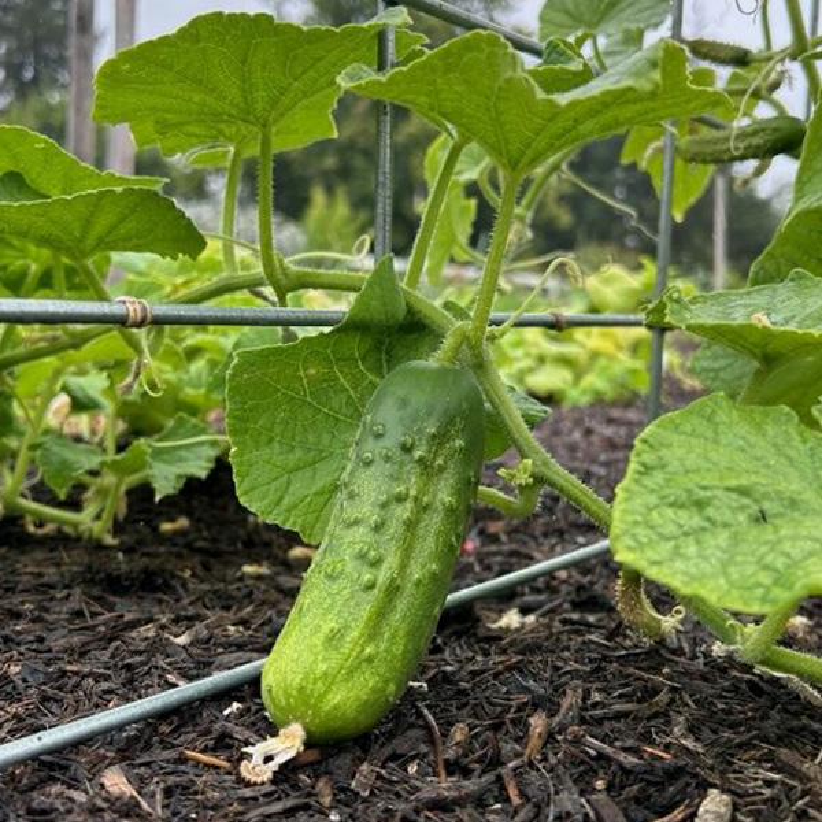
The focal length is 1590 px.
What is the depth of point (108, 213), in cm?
57.3
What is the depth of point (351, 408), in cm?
59.8
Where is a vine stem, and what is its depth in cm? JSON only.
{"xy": [495, 265], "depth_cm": 55.7}
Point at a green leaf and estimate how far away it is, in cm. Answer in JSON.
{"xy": [519, 103], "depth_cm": 50.4}
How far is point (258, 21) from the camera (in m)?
0.527
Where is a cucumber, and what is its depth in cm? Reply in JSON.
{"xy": [382, 556], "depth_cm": 53.2}
